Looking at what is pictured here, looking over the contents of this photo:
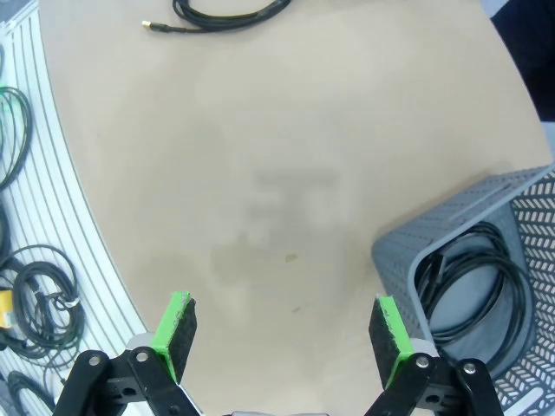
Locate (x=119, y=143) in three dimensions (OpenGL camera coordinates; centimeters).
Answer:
(-18.1, 8.3, -32.5)

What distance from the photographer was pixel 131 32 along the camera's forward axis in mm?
317

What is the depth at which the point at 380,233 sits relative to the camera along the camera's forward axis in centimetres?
33.1

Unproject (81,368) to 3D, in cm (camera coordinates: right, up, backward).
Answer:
(-6.0, -4.7, -7.5)

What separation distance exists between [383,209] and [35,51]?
72.2 cm

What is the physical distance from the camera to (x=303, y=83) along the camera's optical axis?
32.2 centimetres

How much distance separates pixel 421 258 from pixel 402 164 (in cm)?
15.0

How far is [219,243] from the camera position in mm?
332

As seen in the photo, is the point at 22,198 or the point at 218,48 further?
the point at 22,198

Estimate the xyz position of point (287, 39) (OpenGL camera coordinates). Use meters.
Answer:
(0.012, 0.199, -0.318)

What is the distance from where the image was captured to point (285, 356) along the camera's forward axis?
33.9 cm

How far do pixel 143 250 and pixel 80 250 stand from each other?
0.800 feet

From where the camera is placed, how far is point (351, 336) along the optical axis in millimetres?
338

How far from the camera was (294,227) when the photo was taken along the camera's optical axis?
1.085ft

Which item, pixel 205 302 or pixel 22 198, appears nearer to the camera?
pixel 205 302

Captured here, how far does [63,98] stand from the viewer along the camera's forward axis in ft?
1.054

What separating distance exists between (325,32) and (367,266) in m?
0.270

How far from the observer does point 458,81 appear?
12.62 inches

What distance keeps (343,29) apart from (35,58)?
0.605 metres

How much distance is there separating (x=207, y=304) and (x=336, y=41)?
0.332 m
